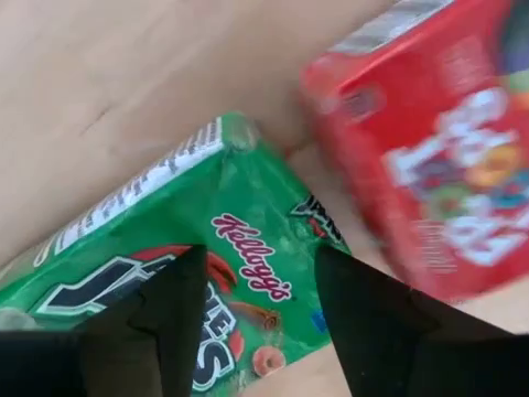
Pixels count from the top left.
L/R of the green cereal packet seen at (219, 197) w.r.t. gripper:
left
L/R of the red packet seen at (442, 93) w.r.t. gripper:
right
